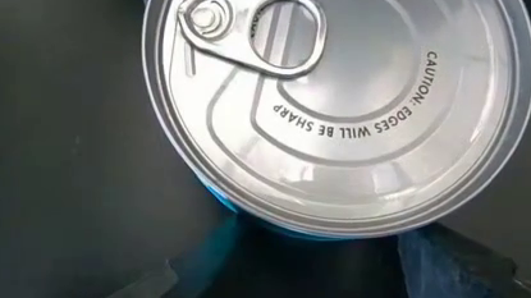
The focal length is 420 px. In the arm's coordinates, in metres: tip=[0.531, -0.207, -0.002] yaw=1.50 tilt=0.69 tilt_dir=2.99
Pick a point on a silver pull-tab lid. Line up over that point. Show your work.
Silver pull-tab lid: at (339, 73)
Where the gripper would land: (328, 226)
Gap right in the image ≈ -0.002 m
Gap up in the image ≈ 0.026 m
Image right, in the arm's axes = (cos(yaw), sin(yaw)) = (cos(1.50), sin(1.50)) = (0.071, 0.997)
Image up, in the arm's axes = (-sin(yaw), cos(yaw)) = (-0.997, 0.071)
Move = gap right × image right + gap up × image up = -0.002 × (0.071, 0.997) + 0.026 × (-0.997, 0.071) = (-0.026, 0.000) m
New position = tip + move = (0.531, -0.207) + (-0.026, 0.000) = (0.505, -0.207) m
Length of the move = √((-0.026)² + 0.000²) = 0.026 m
Lined up before moving (within 0.02 m)? 0.026 ≥ 0.02, so no
